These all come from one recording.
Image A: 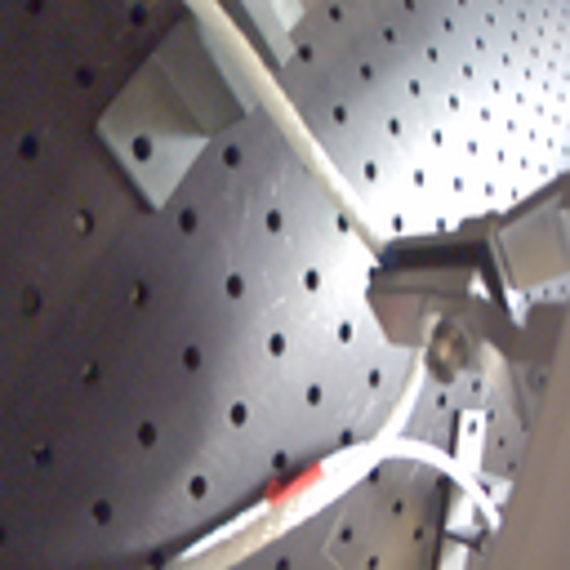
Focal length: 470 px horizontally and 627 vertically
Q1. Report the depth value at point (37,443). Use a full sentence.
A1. From where the picture was taken, point (37,443) is about 5.0 inches away.

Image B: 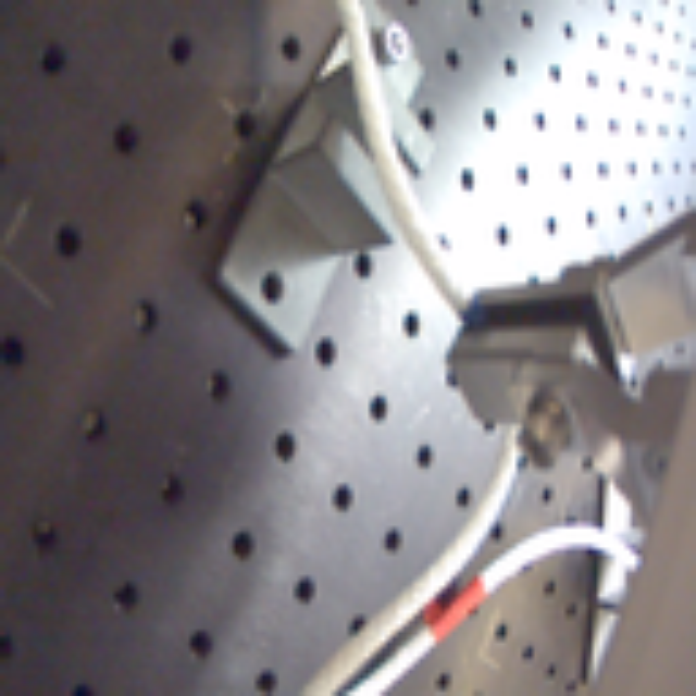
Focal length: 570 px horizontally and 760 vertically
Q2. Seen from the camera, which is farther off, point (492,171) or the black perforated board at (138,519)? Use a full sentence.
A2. Between point (492,171) and the black perforated board at (138,519), the one lying at greater depth is point (492,171).

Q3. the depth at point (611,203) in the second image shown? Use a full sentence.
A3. The scene depth at point (611,203) in the second image shown is 10.8 inches.

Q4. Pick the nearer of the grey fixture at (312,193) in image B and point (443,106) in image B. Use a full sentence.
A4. Of the grey fixture at (312,193) in image B and point (443,106) in image B, the lower depth value goes to the grey fixture at (312,193) in image B.

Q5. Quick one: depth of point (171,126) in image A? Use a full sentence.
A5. The range from the camera to point (171,126) in image A is 5.8 inches.

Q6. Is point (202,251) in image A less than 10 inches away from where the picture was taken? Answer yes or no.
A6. Yes.

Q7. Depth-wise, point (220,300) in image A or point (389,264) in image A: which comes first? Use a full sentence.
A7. Depth-wise, of point (220,300) in image A and point (389,264) in image A, the nearer is point (389,264) in image A.

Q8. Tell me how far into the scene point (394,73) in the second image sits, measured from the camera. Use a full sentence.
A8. The scene depth at point (394,73) in the second image is 7.2 inches.

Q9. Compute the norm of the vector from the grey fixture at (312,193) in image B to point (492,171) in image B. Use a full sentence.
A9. As the crow flies, the grey fixture at (312,193) in image B to point (492,171) in image B is 3.7 inches.

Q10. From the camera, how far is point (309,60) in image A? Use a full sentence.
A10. Point (309,60) in image A lies at roughly 7.3 inches from the camera.

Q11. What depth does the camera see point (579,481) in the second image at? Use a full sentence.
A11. The estimated depth of point (579,481) in the second image from the camera is 10.2 inches.

